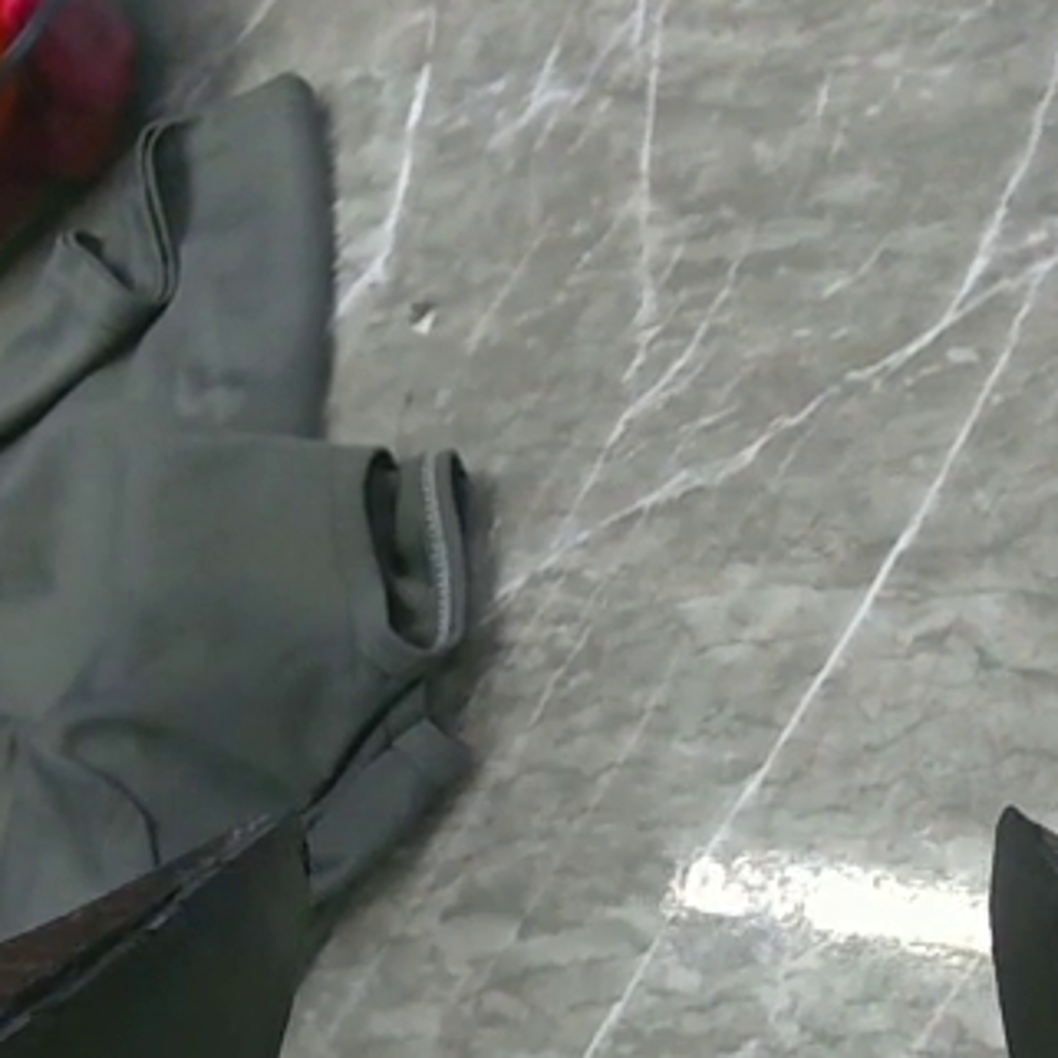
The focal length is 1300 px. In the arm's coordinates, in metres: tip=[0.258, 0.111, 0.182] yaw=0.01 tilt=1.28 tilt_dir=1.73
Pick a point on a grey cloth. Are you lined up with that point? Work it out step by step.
Grey cloth: at (169, 617)
Spot straight below the gripper: (1025, 1020)
Gap right in the image: about -0.245 m
Gap up in the image: about 0.131 m
Image right, in the arm's axes = (cos(yaw), sin(yaw)) = (cos(0.01), sin(0.01)) = (1.000, 0.010)
Image up, in the arm's axes = (-sin(yaw), cos(yaw)) = (-0.010, 1.000)
Move = gap right * image right + gap up * image up = -0.245 * (1.000, 0.010) + 0.131 * (-0.010, 1.000) = (-0.246, 0.129) m
New position = tip + move = (0.258, 0.111) + (-0.246, 0.129) = (0.012, 0.240) m
Length of the move = sqrt((-0.246)^2 + 0.129^2) = 0.278 m
Lined up (within 0.02 m)? 0.278 >= 0.02, so no
